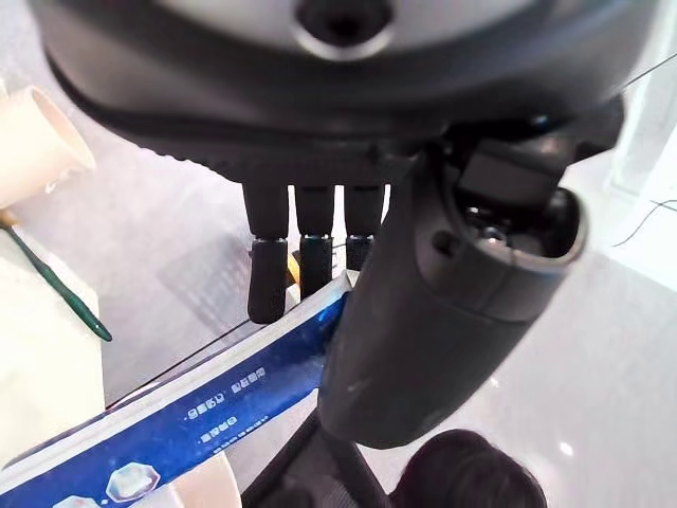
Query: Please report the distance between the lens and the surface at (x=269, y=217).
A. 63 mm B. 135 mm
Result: B.
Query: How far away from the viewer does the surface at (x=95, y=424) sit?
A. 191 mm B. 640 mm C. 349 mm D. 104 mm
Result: D.
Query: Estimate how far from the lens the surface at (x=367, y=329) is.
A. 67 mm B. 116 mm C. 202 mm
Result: A.
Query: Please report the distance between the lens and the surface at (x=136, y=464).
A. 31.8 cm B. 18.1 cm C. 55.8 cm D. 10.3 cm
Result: D.
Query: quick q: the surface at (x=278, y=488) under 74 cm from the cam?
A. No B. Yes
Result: B.
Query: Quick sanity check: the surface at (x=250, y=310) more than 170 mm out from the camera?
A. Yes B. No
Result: B.
